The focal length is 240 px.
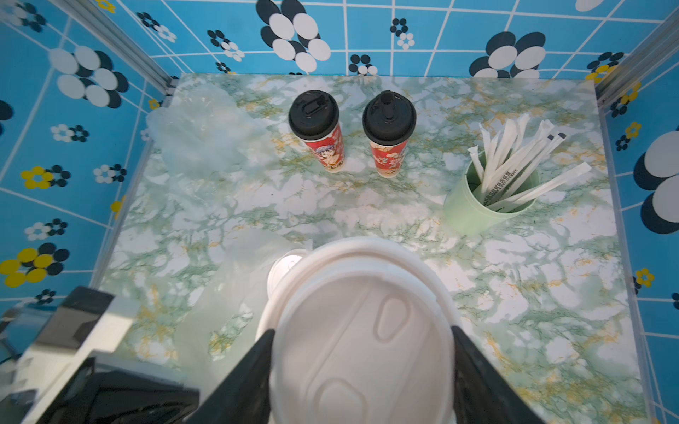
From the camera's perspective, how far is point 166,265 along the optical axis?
0.536 m

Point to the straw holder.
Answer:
(488, 200)

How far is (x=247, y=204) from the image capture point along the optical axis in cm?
55.8

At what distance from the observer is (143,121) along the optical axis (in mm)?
680

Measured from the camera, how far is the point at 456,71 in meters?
0.580

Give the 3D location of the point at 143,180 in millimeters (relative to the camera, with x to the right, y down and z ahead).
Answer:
(-540, -66, 610)

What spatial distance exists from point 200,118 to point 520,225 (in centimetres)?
81.7

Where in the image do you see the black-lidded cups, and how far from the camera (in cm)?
[318, 124], 39.6 cm

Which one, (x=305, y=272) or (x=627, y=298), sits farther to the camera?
(x=627, y=298)

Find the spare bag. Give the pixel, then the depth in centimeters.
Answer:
[198, 128], 63.5 centimeters

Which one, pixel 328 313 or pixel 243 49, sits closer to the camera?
pixel 328 313

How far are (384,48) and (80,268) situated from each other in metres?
0.864

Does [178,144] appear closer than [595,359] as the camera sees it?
No

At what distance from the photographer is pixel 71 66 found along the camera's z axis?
53.5 cm

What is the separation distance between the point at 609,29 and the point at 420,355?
27.42 inches

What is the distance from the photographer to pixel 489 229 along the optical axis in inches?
19.24

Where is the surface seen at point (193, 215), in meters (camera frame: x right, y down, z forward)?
(-0.379, 0.016, 0.564)

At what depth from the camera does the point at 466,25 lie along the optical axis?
0.479m

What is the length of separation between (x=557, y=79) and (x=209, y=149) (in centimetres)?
87.4

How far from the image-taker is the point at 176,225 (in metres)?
0.561
